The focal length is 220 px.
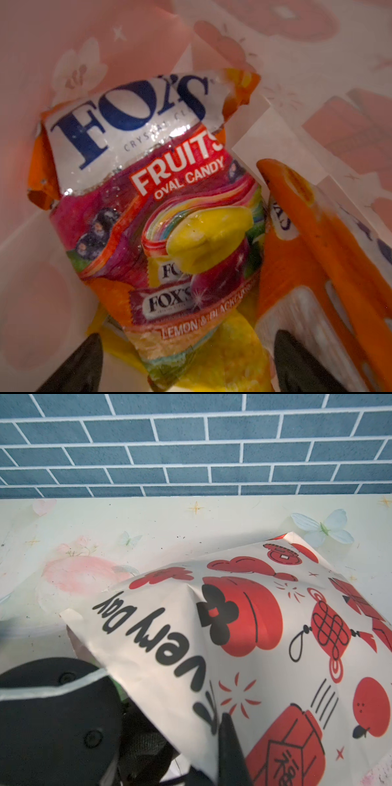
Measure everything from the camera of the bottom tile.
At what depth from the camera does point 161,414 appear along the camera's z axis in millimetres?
383

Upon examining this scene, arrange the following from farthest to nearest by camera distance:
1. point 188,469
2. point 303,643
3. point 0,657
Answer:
point 188,469 → point 0,657 → point 303,643

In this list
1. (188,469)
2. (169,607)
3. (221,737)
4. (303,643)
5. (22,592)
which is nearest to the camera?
(221,737)

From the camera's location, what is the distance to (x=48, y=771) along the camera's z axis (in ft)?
0.213

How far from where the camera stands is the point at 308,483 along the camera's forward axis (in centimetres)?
44.7

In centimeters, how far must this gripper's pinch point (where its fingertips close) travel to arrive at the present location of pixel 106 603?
7.6

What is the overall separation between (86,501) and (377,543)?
57.9 cm

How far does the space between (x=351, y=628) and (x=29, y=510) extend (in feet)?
2.011

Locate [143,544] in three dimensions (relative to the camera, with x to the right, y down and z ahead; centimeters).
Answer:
(-9.6, -7.8, 43.0)

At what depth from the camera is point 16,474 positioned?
1.687 feet

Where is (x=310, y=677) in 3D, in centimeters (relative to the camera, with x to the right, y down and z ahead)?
(7.0, 5.0, 12.7)

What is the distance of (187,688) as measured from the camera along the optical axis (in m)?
0.081

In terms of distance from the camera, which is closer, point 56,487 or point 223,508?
point 223,508

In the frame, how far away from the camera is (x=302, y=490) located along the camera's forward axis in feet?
1.511

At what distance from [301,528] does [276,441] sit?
14.9 cm

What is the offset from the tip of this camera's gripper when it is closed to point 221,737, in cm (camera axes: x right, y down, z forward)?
(0.2, -0.5, -1.6)

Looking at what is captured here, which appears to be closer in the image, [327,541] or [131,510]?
[327,541]

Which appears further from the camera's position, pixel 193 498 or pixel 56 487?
pixel 56 487

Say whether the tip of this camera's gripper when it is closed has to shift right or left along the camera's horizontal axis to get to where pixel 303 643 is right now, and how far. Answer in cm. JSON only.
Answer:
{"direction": "right", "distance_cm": 6.1}

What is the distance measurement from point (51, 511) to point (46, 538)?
7.4 centimetres

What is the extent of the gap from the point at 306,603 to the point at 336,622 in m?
0.029

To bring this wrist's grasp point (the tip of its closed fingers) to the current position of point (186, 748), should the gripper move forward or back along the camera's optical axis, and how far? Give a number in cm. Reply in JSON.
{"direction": "back", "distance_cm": 2.3}

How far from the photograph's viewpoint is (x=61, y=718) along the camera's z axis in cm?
7.5

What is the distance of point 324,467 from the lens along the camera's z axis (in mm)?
416

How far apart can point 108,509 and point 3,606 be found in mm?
244

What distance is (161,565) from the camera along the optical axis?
40.3 centimetres

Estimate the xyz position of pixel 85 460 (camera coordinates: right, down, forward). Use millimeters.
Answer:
(-215, -238, 468)
